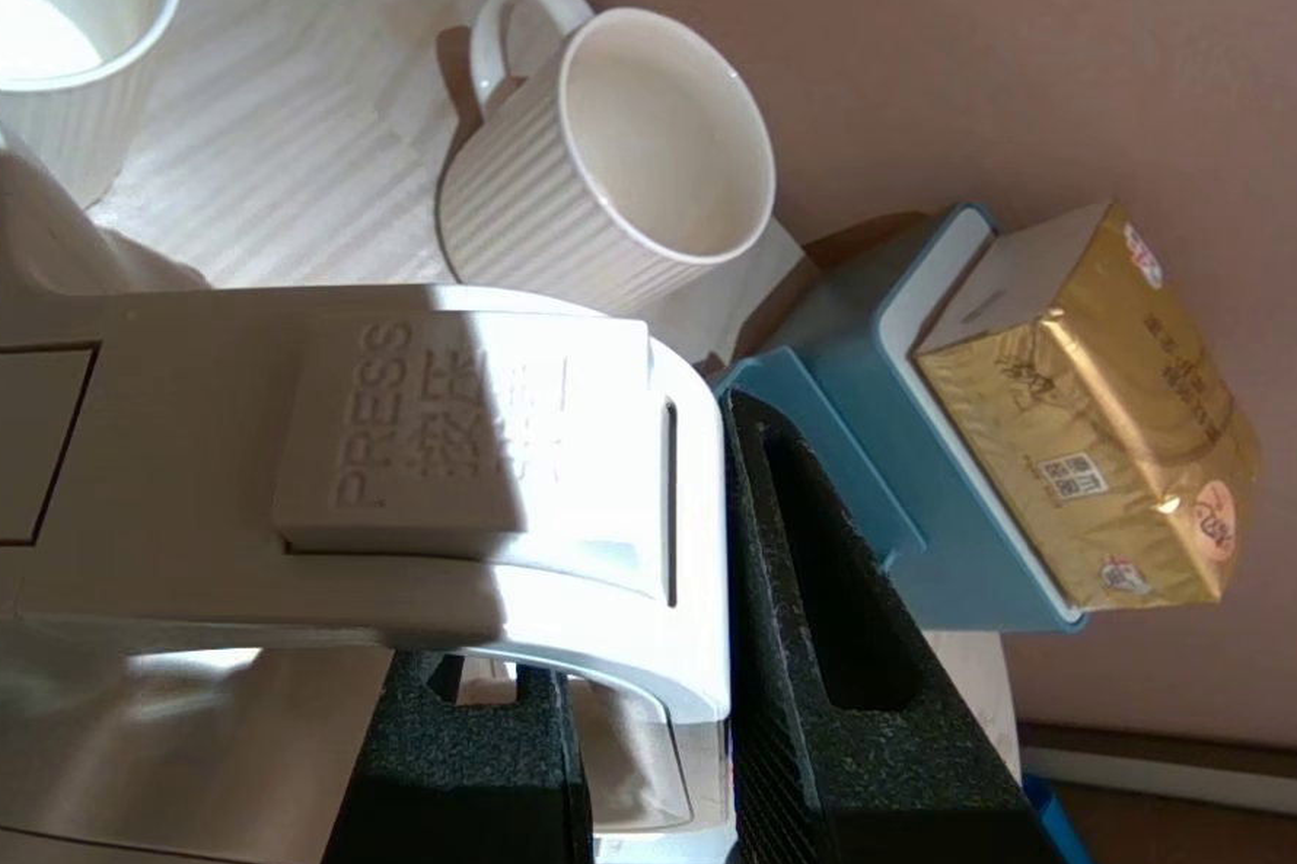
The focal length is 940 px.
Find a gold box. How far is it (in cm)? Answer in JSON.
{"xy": [1063, 356], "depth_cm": 33.4}
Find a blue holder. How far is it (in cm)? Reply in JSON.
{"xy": [835, 378], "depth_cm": 38.6}
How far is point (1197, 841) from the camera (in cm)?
73.4
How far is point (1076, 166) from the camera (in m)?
0.39
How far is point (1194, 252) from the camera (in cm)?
38.9
